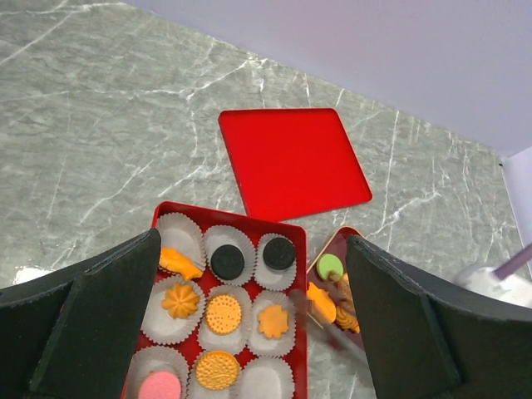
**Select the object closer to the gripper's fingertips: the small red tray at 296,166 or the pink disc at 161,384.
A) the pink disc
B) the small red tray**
A) the pink disc

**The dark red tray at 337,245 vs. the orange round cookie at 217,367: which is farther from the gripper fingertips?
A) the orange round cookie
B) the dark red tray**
B) the dark red tray

